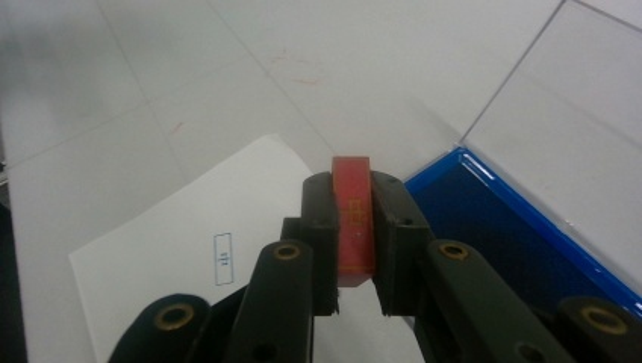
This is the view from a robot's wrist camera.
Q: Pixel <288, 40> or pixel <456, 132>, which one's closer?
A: The closer one is pixel <456, 132>.
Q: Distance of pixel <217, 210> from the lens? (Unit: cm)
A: Roughly 20.2 cm.
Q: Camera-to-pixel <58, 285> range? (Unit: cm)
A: About 18.7 cm.
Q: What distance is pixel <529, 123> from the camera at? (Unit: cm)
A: The depth is 21.6 cm.
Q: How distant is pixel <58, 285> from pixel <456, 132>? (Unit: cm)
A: Roughly 25.9 cm in a straight line.
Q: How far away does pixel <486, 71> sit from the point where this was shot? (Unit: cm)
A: Somewhere near 24.4 cm.
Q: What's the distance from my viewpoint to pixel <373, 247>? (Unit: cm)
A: Looks like 8.8 cm.
